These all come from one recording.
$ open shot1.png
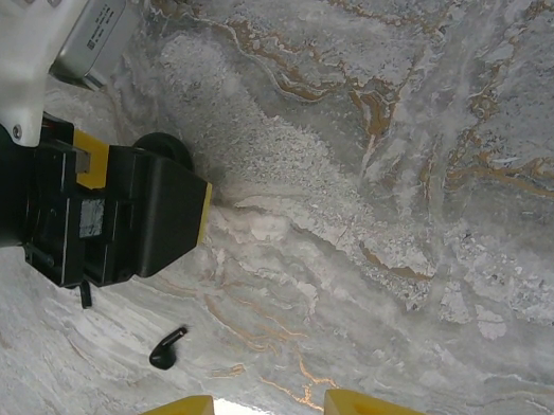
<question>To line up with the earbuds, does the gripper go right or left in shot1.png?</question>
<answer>Left</answer>
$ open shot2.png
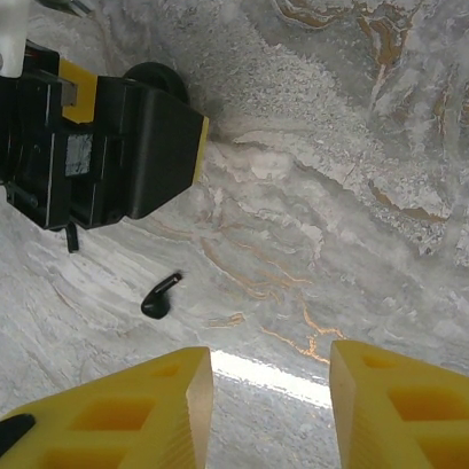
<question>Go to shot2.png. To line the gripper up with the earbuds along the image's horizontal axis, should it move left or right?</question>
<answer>Left</answer>
